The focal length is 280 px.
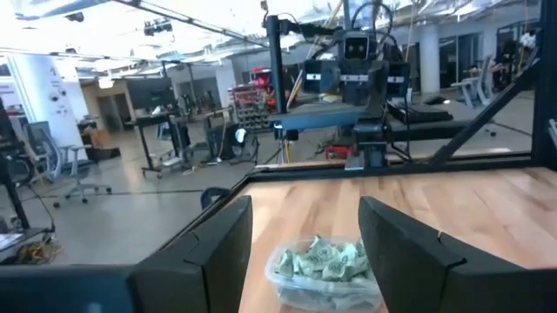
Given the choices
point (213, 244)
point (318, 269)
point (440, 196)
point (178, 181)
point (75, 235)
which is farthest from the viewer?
point (178, 181)

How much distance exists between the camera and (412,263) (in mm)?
72

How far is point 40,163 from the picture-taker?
3.44 meters

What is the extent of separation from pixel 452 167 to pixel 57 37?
4907 millimetres

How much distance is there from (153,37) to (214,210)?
13.760 ft

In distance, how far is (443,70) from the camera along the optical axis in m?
3.06

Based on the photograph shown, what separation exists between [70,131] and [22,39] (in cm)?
121.3

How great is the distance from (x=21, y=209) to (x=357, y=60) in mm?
3502

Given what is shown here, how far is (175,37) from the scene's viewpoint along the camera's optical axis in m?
3.92

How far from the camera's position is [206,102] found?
399.3cm

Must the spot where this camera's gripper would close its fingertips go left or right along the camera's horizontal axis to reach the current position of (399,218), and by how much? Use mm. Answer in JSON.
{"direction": "right", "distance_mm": 25}

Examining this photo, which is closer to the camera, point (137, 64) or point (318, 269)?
point (318, 269)

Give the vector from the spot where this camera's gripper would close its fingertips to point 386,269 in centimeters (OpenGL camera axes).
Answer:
(2.2, -1.4, 2.5)

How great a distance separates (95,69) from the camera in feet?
13.39

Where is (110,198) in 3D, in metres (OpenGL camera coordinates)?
(-1.811, -0.422, -2.983)

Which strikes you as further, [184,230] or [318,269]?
[184,230]

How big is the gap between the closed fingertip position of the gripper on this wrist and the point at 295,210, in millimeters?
359

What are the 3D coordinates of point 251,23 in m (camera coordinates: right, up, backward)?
(-0.392, 1.849, -3.809)

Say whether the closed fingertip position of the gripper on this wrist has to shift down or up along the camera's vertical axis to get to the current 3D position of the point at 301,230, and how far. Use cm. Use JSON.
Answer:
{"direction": "down", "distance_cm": 8.5}

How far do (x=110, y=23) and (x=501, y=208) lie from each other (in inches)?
188.94

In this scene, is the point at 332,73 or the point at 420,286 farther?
the point at 332,73

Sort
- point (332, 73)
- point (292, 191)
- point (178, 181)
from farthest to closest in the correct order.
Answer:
point (178, 181) → point (292, 191) → point (332, 73)

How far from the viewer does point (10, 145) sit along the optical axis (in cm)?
276.9

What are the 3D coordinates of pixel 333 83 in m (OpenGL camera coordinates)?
(0.091, 0.131, -0.484)

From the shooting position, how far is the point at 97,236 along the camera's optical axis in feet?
7.45

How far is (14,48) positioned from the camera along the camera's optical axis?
343.6 cm

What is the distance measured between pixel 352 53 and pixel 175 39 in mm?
4101
